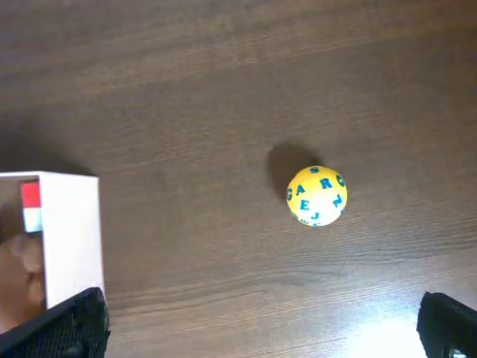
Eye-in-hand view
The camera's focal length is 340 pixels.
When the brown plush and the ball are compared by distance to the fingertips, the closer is the ball.
